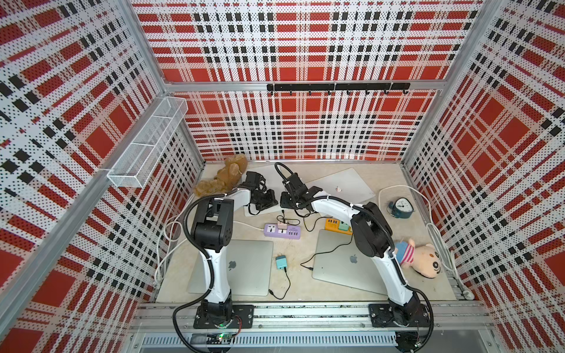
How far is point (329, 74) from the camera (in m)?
0.90
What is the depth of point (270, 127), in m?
1.11
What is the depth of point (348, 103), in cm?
101.0
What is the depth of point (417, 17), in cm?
74.5
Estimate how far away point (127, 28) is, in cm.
73.4
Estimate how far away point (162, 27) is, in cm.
76.2
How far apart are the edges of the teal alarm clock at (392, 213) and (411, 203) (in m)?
0.10
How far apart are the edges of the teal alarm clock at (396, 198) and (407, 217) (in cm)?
9.6
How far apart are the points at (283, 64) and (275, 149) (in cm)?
47.7
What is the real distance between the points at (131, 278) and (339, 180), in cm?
95.5
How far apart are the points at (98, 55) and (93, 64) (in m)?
0.04
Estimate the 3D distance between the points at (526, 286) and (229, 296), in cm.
88.5
